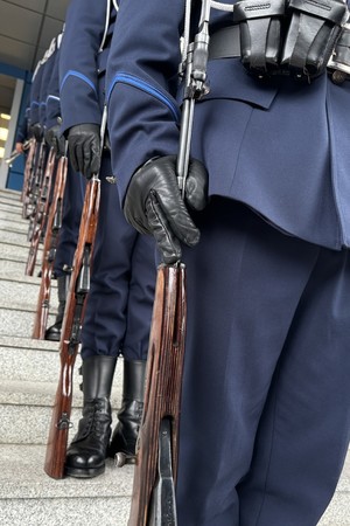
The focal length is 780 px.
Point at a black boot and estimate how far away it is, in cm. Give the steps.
Position in the image: (92, 420)
Opposite edges: (84, 477), (103, 357)
Size in pixels = sqrt((103 - 84)^2 + (477 - 357)^2) = 121 px
Real size: about 32.0 cm
Depth = focal length * real size / size in pixels = 780 * 32.0 / 121 = 206.3 cm
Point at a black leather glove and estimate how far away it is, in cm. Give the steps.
Position in the image: (166, 203)
Opposite edges: (165, 157), (169, 263)
Size in pixels = sqrt((169 - 165)^2 + (263 - 157)^2) = 106 px
Real size: about 19.2 cm
Depth = focal length * real size / size in pixels = 780 * 19.2 / 106 = 141.3 cm
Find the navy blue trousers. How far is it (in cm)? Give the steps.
Position in the image: (119, 283)
Opposite edges: (107, 157), (119, 353)
Size in pixels = sqrt((119 - 107)^2 + (353 - 157)^2) = 196 px
Real size: about 54.7 cm
Depth = focal length * real size / size in pixels = 780 * 54.7 / 196 = 217.7 cm
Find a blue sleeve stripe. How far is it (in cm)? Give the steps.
Position in the image: (146, 89)
Opposite edges: (114, 76), (179, 110)
Size in pixels = sqrt((179 - 114)^2 + (110 - 76)^2) = 73 px
Real size: about 13.6 cm
Depth = focal length * real size / size in pixels = 780 * 13.6 / 73 = 145.3 cm
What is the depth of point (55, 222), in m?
2.90
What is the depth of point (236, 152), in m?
1.42
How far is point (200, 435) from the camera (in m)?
1.49
